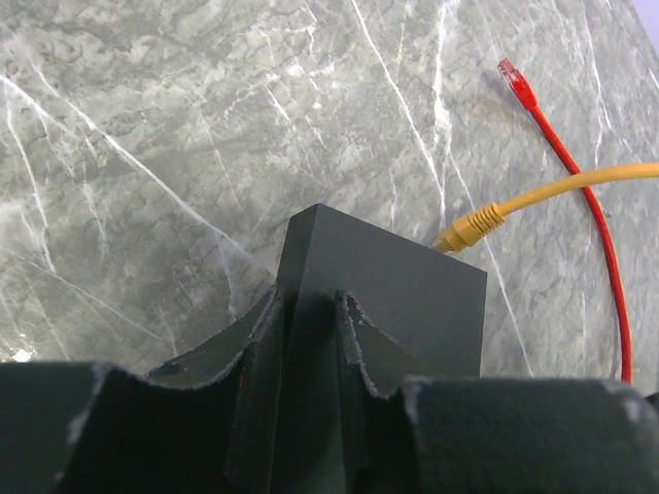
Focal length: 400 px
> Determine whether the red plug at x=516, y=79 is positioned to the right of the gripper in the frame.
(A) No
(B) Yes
B
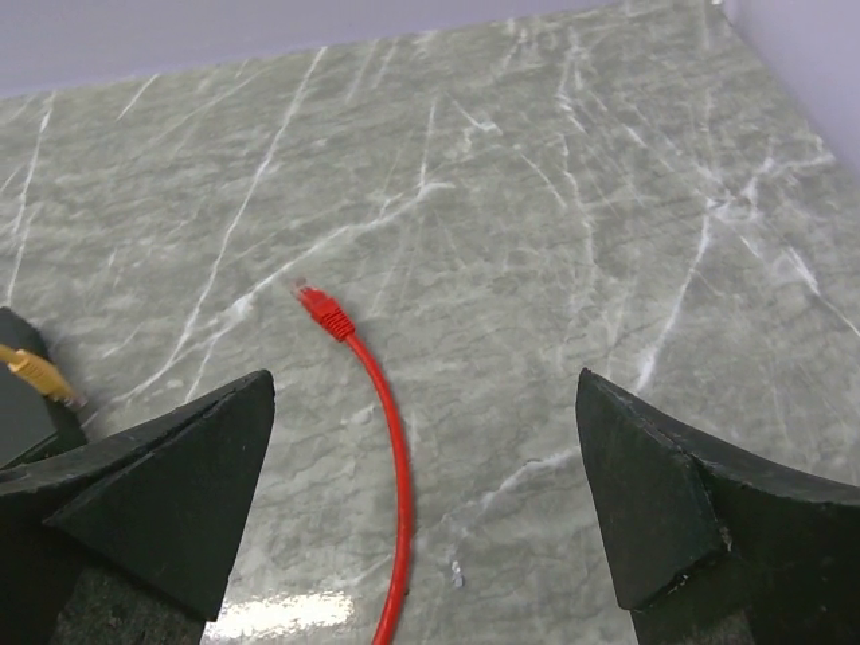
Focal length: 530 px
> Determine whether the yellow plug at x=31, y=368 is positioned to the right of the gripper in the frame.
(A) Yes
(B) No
B
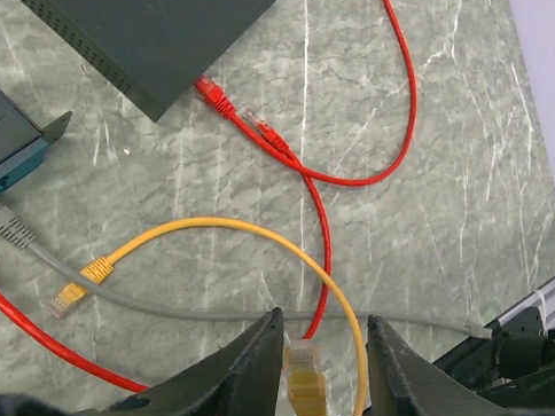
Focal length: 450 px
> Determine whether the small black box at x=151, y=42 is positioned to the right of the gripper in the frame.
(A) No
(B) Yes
A
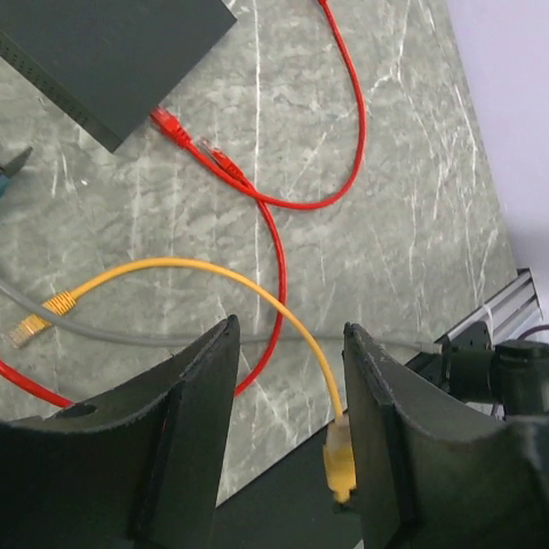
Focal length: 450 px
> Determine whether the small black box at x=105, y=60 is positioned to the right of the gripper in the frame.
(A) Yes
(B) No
B
